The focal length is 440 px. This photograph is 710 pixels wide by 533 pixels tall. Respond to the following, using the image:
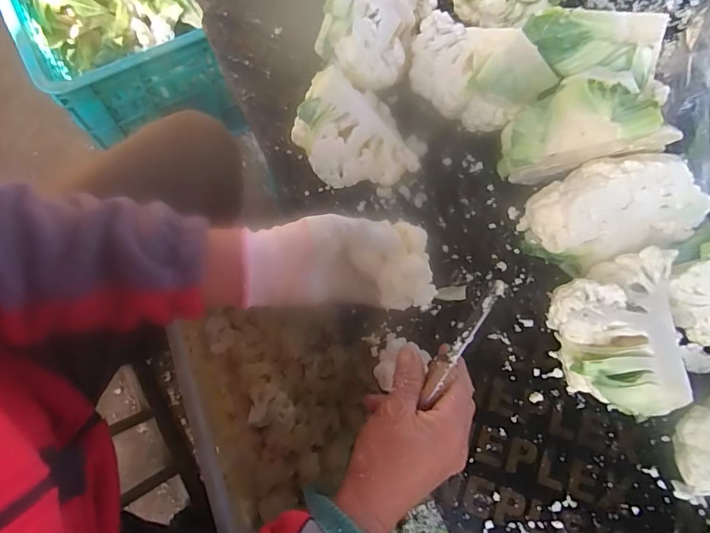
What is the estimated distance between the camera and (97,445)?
32.5cm

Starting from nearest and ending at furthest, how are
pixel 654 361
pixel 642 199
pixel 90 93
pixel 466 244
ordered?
pixel 654 361 < pixel 642 199 < pixel 466 244 < pixel 90 93

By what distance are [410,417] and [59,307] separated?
0.866 ft

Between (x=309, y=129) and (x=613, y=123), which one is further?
(x=309, y=129)

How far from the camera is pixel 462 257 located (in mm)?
476

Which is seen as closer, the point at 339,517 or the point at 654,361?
the point at 339,517

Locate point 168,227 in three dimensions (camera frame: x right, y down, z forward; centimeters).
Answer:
(-13.6, -2.8, 31.0)

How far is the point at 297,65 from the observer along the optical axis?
0.513 meters

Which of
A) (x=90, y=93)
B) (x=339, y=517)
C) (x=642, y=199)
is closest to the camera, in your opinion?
(x=339, y=517)

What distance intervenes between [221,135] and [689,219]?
463 mm

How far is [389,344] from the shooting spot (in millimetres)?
446

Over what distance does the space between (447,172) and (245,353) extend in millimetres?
316

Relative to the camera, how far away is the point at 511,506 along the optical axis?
0.430 m

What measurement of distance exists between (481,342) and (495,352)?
0.016 meters

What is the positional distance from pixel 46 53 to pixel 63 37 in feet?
0.192

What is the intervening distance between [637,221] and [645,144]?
0.068 metres

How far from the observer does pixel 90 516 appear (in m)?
0.302

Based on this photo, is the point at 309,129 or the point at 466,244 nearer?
the point at 309,129

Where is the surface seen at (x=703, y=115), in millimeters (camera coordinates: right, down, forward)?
(337, -147, 467)

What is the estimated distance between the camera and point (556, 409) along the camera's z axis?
1.468 feet

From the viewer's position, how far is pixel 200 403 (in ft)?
1.677

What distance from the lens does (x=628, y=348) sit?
384mm

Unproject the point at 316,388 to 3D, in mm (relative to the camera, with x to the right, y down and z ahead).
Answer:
(-54, 164, 594)
